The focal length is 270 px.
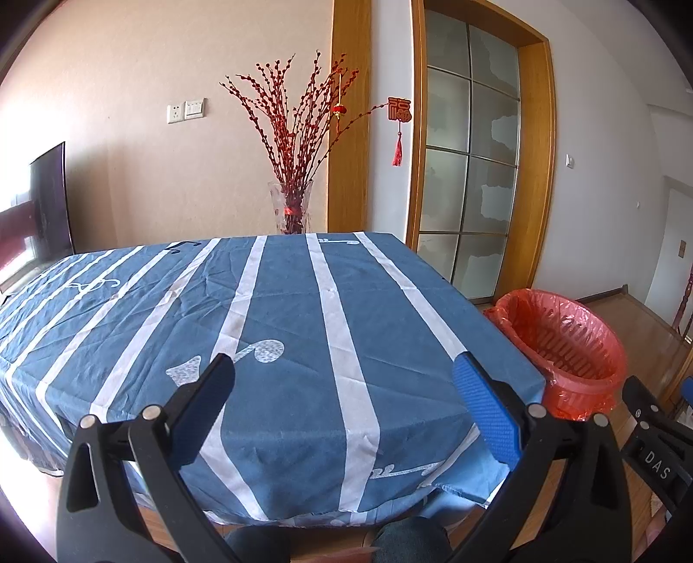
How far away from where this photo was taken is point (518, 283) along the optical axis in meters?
1.57

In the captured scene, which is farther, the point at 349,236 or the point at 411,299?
the point at 349,236

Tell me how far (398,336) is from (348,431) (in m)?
0.15

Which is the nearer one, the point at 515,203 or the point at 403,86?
the point at 403,86

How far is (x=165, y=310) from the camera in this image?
1.087 feet

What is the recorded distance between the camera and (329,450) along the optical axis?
0.620ft

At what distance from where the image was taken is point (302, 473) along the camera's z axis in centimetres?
20.0

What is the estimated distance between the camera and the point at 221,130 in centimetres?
84.2

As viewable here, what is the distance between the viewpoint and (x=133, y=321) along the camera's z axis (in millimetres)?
295

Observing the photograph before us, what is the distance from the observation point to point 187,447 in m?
0.06

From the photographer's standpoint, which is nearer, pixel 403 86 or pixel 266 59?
pixel 266 59

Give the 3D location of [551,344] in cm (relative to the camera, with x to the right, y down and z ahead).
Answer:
(45.8, 13.7, 44.6)

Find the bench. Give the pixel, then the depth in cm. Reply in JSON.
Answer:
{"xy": [277, 321], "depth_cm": 33.0}

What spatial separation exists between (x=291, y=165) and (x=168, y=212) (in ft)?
2.17

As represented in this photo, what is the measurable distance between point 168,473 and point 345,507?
35.9 centimetres

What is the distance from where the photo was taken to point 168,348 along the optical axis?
25.8cm

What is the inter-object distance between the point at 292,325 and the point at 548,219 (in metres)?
1.76

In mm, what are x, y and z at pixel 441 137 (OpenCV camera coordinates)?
(551, -825, 1282)
